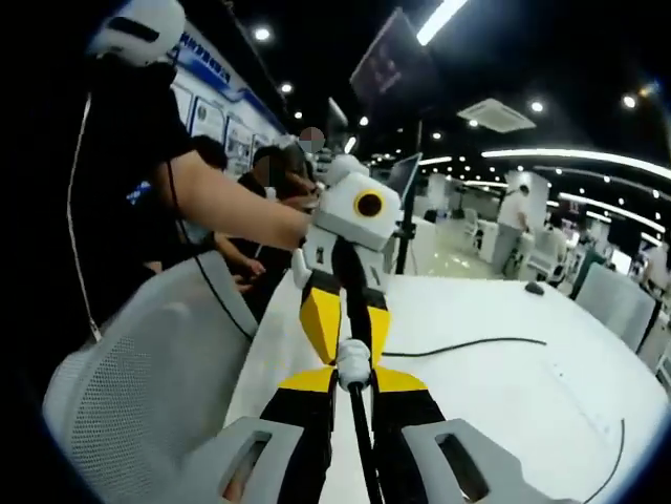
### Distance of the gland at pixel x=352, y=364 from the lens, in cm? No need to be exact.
11 cm

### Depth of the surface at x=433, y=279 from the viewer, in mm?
704 mm

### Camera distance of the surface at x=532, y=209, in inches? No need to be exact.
98 in

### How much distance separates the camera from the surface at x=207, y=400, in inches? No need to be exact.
8 in

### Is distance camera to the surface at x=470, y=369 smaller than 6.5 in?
no

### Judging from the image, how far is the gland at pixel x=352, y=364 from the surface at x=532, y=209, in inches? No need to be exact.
153 in

